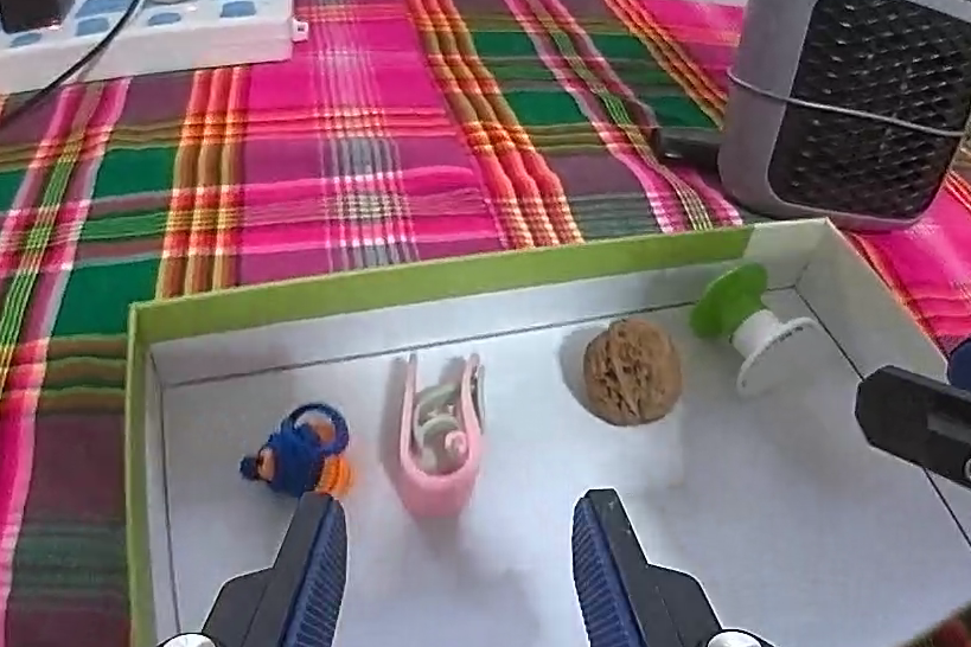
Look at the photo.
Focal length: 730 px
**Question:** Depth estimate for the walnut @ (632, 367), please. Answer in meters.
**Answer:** 0.203

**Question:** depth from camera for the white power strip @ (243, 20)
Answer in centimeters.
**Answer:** 34.6

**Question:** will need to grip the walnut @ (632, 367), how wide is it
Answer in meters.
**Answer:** 0.028

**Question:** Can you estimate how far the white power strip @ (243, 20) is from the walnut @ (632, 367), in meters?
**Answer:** 0.275

